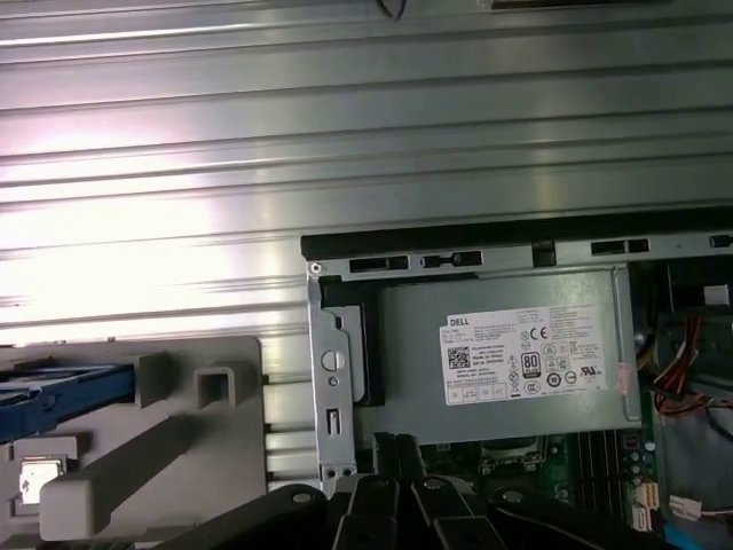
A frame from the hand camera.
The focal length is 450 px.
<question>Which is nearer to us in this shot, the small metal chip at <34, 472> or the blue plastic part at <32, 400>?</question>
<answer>The blue plastic part is closest.</answer>
